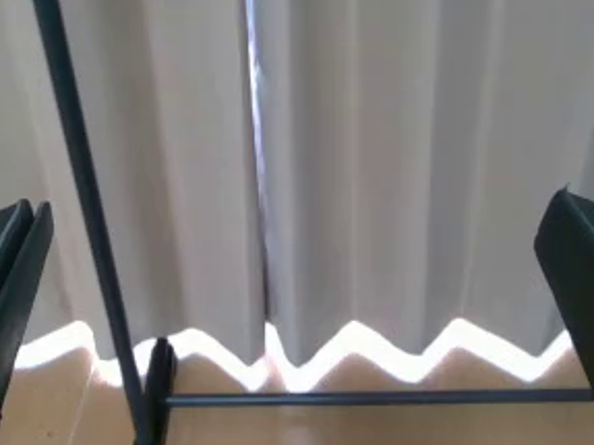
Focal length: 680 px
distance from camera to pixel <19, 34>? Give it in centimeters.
About 76.0 centimeters
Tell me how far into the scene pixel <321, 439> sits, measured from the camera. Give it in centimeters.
About 100.8 centimeters
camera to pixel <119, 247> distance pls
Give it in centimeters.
About 96.7 centimeters
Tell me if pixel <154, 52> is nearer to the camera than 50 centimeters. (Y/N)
N
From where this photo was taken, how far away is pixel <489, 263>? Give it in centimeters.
About 101.3 centimeters
